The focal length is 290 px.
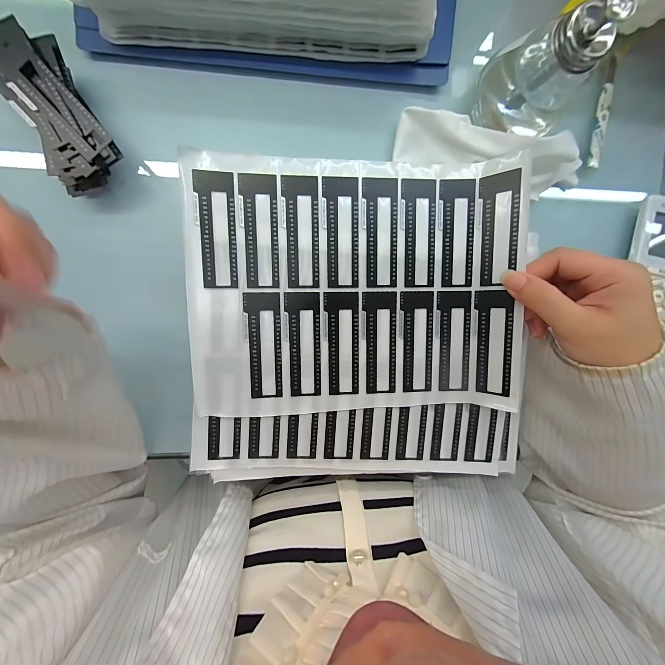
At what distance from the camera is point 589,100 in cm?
28.6

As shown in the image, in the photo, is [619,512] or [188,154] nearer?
[188,154]

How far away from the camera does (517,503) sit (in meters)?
0.274

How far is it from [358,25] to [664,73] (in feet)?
1.080

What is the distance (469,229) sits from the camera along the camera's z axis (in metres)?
0.244

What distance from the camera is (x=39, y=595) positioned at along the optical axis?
0.625ft

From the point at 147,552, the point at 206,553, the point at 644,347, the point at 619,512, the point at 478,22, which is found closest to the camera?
the point at 644,347

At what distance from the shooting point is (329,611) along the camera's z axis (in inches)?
7.50

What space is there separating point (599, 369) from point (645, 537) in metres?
0.165

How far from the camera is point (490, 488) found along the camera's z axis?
0.957ft

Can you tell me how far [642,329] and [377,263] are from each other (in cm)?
18.2

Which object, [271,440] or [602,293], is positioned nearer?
[602,293]

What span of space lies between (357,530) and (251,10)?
429 mm

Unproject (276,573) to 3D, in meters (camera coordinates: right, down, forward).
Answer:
(-0.041, 0.179, 0.216)

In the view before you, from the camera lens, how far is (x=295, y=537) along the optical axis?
24.9cm

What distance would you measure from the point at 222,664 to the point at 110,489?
0.179 meters

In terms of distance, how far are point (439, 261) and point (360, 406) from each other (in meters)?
0.141

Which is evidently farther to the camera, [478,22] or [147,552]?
[478,22]

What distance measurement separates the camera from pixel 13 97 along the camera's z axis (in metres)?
0.214

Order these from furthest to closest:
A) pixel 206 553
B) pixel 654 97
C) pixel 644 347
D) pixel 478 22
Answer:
pixel 478 22, pixel 654 97, pixel 206 553, pixel 644 347

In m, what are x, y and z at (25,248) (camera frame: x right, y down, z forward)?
(-0.127, -0.035, 0.120)

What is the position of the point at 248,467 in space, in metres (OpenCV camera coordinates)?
(-0.072, 0.116, 0.250)

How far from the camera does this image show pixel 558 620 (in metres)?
0.186
